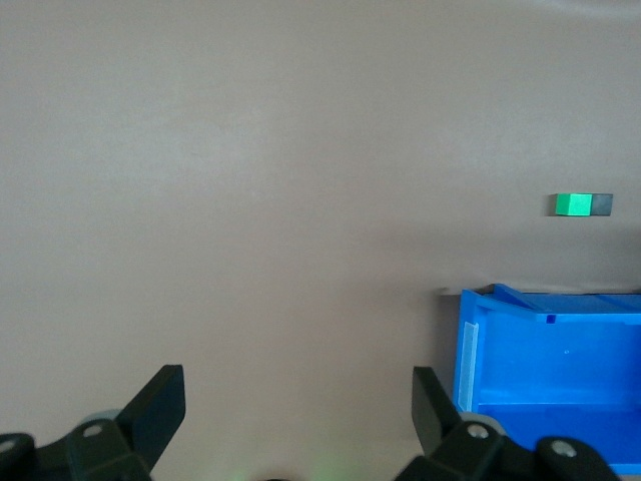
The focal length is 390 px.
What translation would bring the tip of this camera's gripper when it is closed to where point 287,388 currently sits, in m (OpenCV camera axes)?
(-0.052, 0.189, 0.513)

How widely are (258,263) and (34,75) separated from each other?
17.77 inches

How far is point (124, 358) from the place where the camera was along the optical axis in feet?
2.181

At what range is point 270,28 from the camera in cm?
59.3

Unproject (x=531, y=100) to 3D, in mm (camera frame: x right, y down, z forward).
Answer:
(333, -231, 616)

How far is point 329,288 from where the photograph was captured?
0.654m

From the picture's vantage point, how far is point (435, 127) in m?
0.620

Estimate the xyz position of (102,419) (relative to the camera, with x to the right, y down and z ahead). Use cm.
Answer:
(-6.5, 5.1, 11.3)

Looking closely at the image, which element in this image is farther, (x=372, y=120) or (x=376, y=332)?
(x=376, y=332)

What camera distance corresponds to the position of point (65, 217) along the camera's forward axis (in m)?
0.629

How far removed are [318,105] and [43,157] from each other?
0.448 metres

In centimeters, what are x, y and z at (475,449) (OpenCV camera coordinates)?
(3.9, 5.2, 9.8)

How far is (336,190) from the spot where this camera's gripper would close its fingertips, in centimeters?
49.1

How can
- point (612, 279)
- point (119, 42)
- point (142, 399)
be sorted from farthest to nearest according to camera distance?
point (612, 279), point (119, 42), point (142, 399)

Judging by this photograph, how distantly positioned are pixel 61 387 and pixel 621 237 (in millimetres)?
994

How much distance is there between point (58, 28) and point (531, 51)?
73.1cm

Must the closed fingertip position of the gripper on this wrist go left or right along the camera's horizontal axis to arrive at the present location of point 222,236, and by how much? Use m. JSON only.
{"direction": "left", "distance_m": 0.155}

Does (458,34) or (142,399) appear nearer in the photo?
(142,399)

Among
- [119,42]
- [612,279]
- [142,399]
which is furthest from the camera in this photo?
[612,279]

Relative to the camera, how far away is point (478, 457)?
9.5cm

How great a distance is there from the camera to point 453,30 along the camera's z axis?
598 mm

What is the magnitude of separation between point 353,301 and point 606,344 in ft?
1.492

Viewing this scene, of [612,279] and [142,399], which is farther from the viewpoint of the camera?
[612,279]

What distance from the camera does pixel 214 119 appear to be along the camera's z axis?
611 mm

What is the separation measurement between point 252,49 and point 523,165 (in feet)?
1.542

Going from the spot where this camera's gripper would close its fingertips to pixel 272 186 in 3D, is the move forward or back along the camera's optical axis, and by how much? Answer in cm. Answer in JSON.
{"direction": "forward", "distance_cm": 46.4}

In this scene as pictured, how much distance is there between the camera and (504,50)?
0.604 metres
